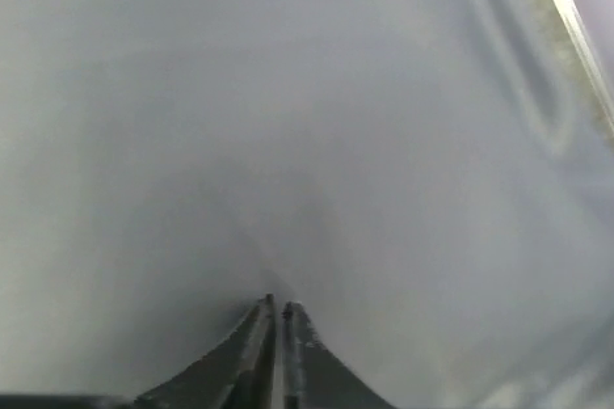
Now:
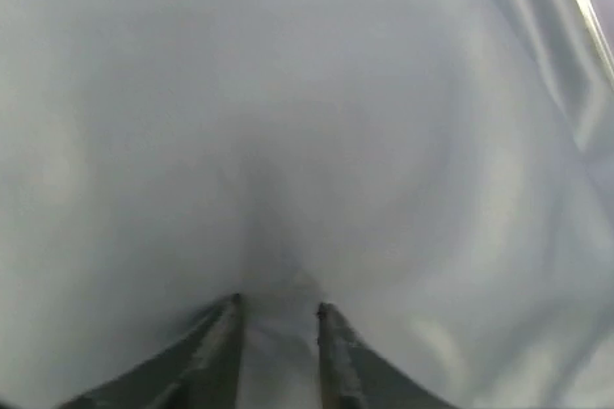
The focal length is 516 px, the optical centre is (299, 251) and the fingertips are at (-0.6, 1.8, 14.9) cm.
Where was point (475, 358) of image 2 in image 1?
[469, 370]
